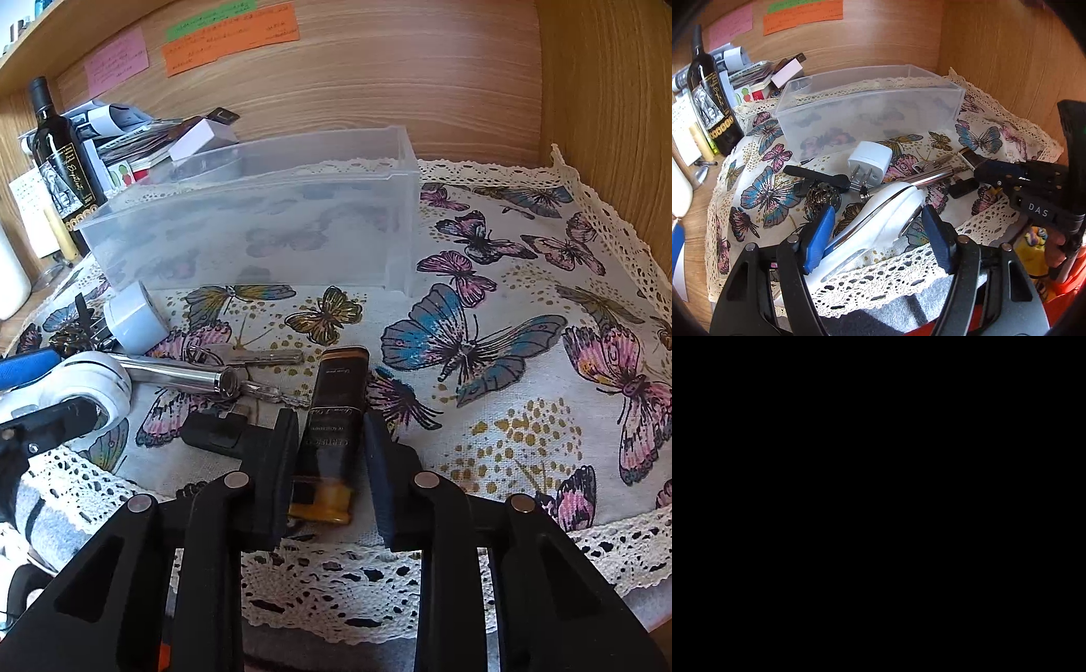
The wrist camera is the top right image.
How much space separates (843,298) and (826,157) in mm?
157

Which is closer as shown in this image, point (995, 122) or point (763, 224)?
point (763, 224)

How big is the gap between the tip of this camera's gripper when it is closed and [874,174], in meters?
0.031

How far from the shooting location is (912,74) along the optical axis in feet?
0.975

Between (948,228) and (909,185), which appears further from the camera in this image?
(909,185)

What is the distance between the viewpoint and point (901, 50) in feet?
1.248

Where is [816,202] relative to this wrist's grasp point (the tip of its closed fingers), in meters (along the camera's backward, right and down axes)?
(-0.005, -0.057, -0.002)

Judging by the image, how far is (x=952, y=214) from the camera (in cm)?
13.9

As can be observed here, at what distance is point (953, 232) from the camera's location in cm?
7.7

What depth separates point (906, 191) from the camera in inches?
4.52

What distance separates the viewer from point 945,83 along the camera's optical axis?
219mm

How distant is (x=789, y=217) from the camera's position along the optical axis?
0.438ft

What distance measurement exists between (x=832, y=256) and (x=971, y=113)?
1.184 feet

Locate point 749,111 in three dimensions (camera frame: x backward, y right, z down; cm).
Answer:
(-23.4, -27.2, -11.7)

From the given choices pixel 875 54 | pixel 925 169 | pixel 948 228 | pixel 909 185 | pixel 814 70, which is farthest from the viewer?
pixel 875 54

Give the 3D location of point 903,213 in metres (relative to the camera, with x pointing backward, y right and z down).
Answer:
(-0.108, 0.017, 0.033)

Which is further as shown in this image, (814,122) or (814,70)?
(814,70)

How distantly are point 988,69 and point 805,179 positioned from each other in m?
0.462

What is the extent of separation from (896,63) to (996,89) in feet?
0.976

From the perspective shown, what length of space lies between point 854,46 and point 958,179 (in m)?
0.405

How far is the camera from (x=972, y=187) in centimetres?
15.9

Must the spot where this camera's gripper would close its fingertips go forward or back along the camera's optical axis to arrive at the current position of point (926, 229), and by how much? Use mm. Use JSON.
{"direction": "back", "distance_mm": 32}

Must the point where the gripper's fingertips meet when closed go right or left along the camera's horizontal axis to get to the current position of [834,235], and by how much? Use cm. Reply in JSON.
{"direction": "left", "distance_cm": 3.8}

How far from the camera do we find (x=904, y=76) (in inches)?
12.20

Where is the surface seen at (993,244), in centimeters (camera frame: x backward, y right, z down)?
(-10.9, 10.9, 7.4)

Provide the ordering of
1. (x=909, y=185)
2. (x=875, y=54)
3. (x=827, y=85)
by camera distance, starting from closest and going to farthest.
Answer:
(x=909, y=185)
(x=827, y=85)
(x=875, y=54)

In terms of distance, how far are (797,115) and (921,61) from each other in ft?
1.510
